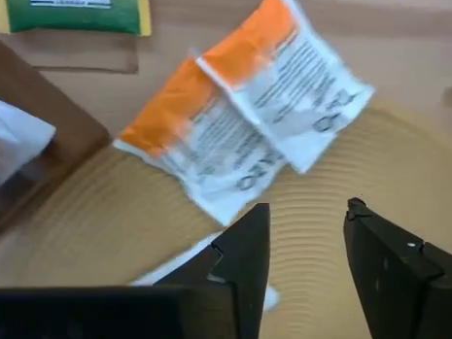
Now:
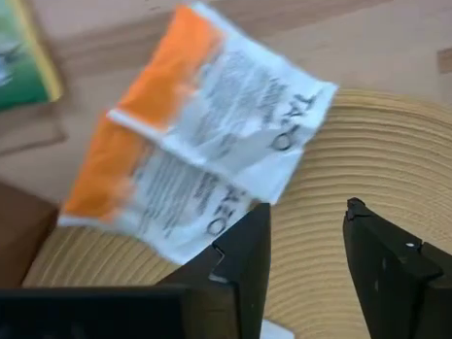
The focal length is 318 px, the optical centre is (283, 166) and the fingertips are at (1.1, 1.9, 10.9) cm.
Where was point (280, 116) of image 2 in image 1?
[327, 102]
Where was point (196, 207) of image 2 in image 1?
[235, 161]
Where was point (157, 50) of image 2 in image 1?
[248, 21]
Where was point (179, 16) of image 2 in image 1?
out of view
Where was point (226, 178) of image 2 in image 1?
[270, 141]
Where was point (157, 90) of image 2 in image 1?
[240, 53]
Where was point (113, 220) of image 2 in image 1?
[159, 154]
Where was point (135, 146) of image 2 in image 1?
[205, 94]
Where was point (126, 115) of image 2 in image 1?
[209, 65]
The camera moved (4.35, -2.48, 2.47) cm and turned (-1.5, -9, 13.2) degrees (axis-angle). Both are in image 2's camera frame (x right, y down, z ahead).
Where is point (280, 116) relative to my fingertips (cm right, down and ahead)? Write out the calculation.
Match in image 1: (327, 102)
Lens distortion: small
With the camera's turn undone = (327, 102) rotated by (1.5, 9, -13.2) degrees = (362, 77)
Parallax in x = 362 − 280 = 82 px
Pixels from centre = 362 − 283 = 79 px
Depth = (focal length × move right − pixels from centre × move ahead) ÷ parallax = (318 × 4.35 − 79 × 2.47) ÷ 82 = (1383.3 − 195.13) ÷ 82 = 1188.17 ÷ 82 = 14.5 cm
Right of the camera = (x − centre x) × depth ÷ focal length = (280 − 283) × 14.5 ÷ 318 = -0.1 cm
Down from the camera = (y − centre y) × depth ÷ focal length = (116 − 166) × 14.5 ÷ 318 = -2.3 cm
From the fingertips = (right, down, depth) − fingertips = (-0.1, -2.3, 14.5) − (1.1, 1.9, 10.9) = (-1.2, -4.2, 3.6) cm
Between the fingers? no
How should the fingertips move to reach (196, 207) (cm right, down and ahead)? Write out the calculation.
Match in image 1: (235, 161)
Lens distortion: small
With the camera's turn undone = (235, 161) rotated by (1.5, 9, -13.2) degrees = (284, 158)
Parallax in x = 284 − 196 = 88 px
Pixels from centre = 284 − 283 = 1 px
Depth = (focal length × move right − pixels from centre × move ahead) ÷ parallax = (318 × 4.35 − 1 × 2.47) ÷ 88 = (1383.3 − 2.47) ÷ 88 = 1380.83 ÷ 88 = 15.7 cm
Right of the camera = (x − centre x) × depth ÷ focal length = (196 − 283) × 15.7 ÷ 318 = -4.3 cm
Down from the camera = (y − centre y) × depth ÷ focal length = (207 − 166) × 15.7 ÷ 318 = 2.0 cm
From the fingertips = (right, down, depth) − fingertips = (-4.3, 2.0, 15.7) − (1.1, 1.9, 10.9) = (-5.4, 0.1, 4.8) cm
Between the fingers? no
